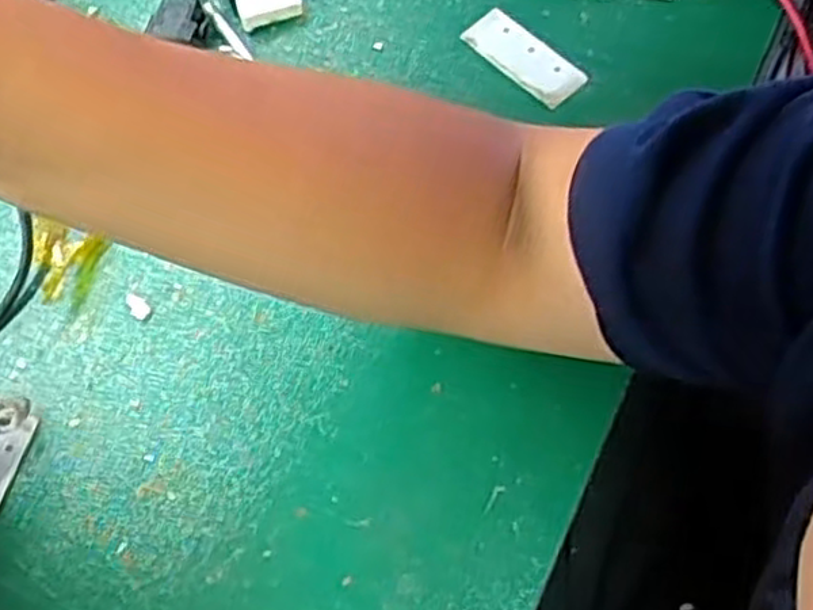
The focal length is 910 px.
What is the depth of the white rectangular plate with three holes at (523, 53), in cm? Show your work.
Edge pixels: (475, 22), (573, 96)
Actual size ≈ 6.5 cm
Size in pixels = √((573 - 475)² + (96 - 22)²) = 123 px
Distance = focal length · actual size / size in pixels = 910 · 6.5 / 123 = 48.1 cm
